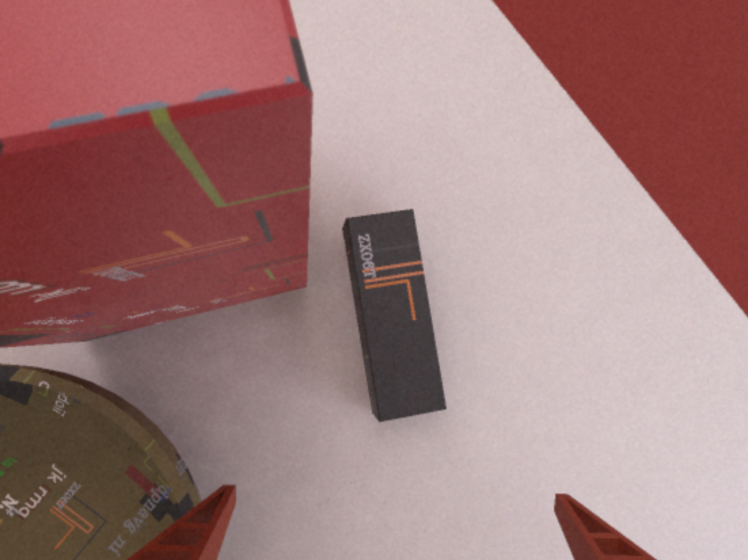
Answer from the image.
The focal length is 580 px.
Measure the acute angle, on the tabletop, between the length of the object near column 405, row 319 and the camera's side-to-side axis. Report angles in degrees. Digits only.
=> 81
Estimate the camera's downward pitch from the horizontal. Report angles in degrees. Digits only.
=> 82
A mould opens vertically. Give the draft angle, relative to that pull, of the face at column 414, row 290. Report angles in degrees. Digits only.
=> 90
